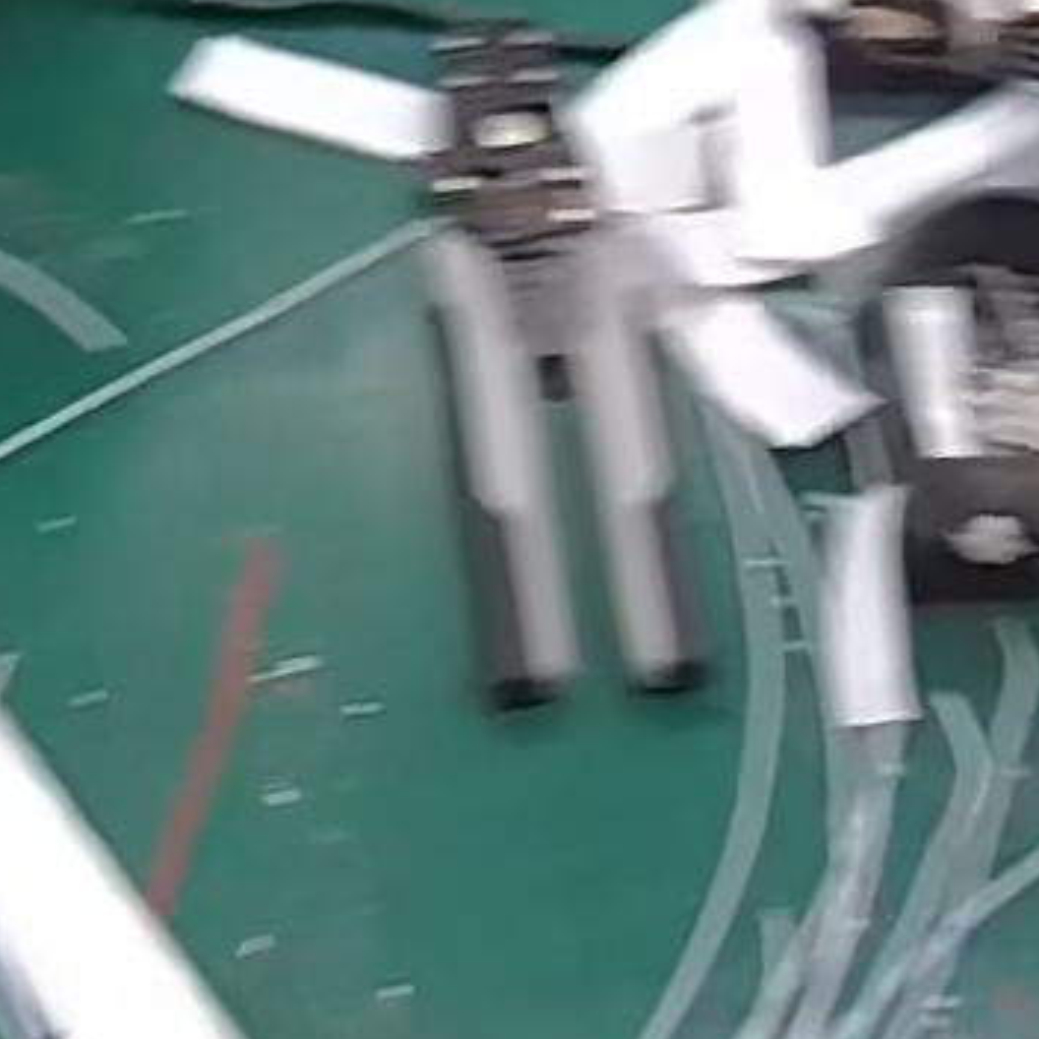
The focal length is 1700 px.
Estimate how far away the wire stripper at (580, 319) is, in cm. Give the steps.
Opposite edges: (521, 21), (639, 688)
Actual span ≈ 16.9 cm
Span in pixels = √((639 - 521)² + (688 - 21)²) = 677 px
Distance = focal length · actual span / span in pixels = 1700 · 16.9 / 677 = 42.4 cm
